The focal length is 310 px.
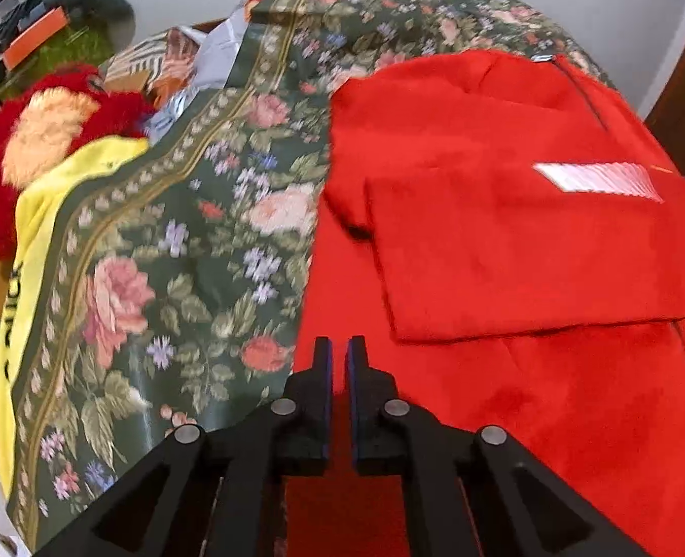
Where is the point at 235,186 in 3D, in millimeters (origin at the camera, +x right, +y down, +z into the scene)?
(-86, -73, 230)

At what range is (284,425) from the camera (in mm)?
72

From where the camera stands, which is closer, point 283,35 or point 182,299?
point 182,299

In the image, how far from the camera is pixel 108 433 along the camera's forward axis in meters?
0.100

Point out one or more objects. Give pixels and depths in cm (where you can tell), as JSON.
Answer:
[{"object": "floral bedspread", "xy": [179, 246], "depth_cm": 16.3}, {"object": "large red fleece jacket", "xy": [518, 246], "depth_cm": 16.1}, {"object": "red plush toy", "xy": [27, 144]}, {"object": "yellow cloth", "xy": [32, 225]}]

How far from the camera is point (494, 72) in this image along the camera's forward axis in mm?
249

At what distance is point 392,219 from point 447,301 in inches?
2.09

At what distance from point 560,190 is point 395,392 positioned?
180mm

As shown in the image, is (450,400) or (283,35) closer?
(450,400)

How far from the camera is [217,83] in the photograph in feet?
0.925

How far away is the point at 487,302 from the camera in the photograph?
150mm

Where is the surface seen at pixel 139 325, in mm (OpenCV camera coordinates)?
(-97, 23, 124)

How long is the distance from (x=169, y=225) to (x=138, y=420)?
0.115 m

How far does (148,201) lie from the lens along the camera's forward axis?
17.5 centimetres

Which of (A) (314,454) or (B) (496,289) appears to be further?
(B) (496,289)

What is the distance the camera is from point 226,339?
14.7 centimetres

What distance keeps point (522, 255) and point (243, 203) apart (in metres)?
0.197

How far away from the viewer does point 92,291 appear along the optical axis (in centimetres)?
12.4
